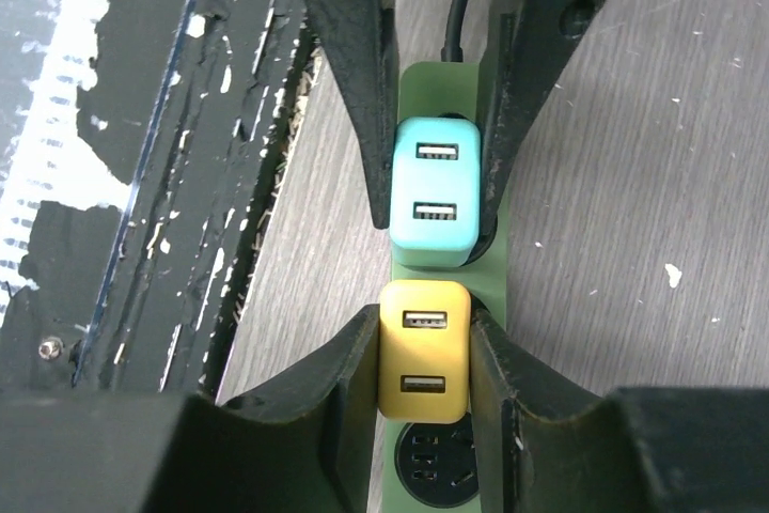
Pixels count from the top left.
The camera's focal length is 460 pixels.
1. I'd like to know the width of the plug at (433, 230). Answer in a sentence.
The width across the plug at (433, 230) works out to 25 millimetres.
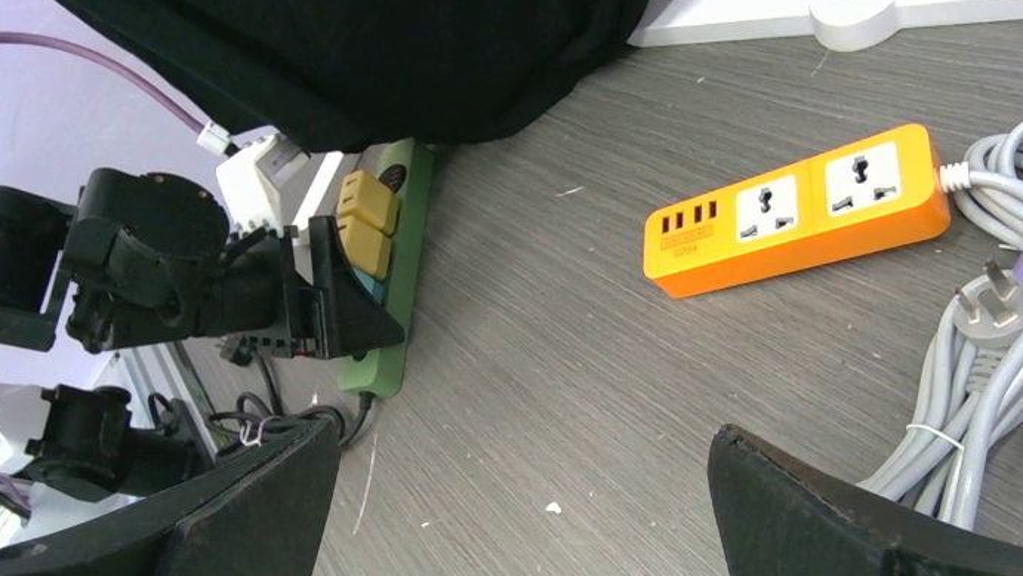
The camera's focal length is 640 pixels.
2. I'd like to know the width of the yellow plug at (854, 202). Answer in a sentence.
The width across the yellow plug at (854, 202) works out to 56 millimetres.
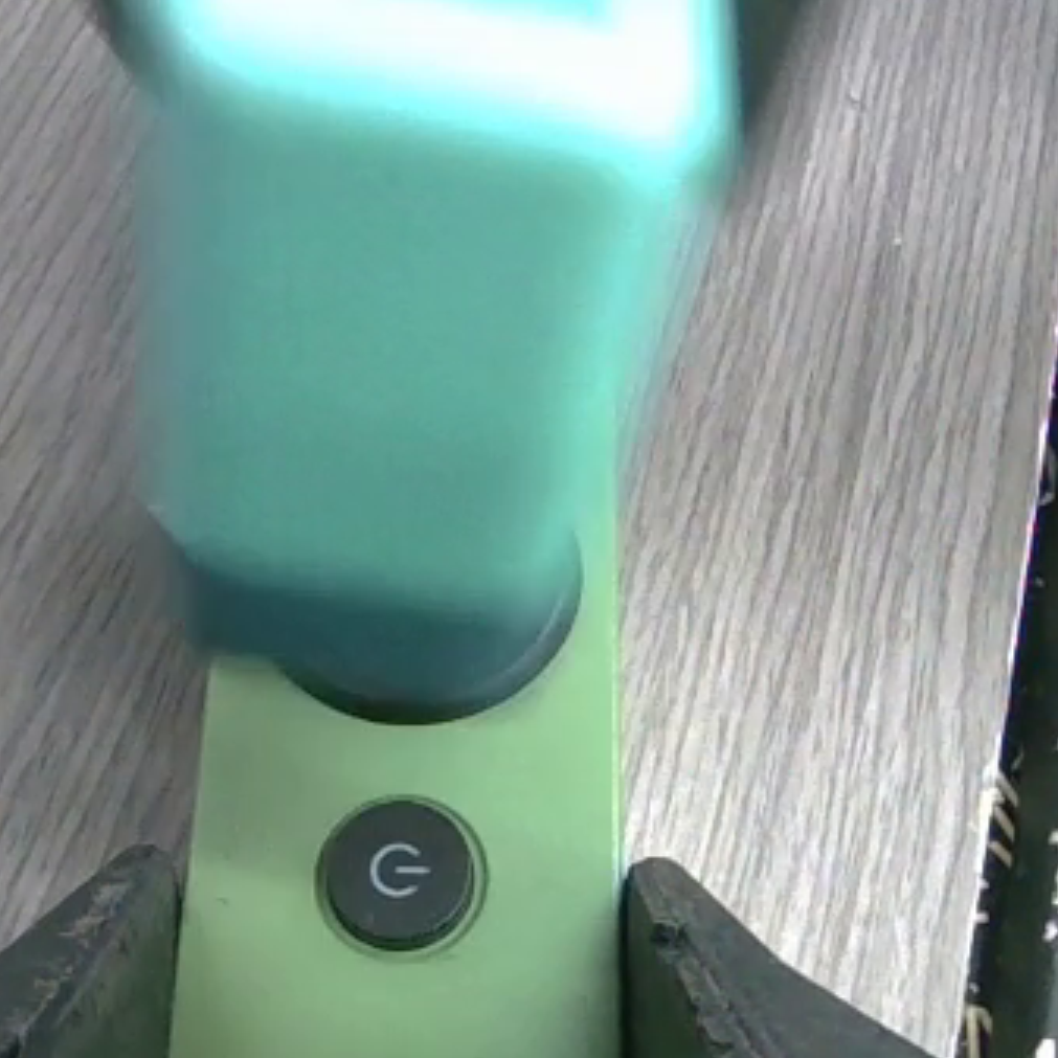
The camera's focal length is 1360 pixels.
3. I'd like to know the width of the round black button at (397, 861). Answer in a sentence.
The width across the round black button at (397, 861) works out to 15 millimetres.
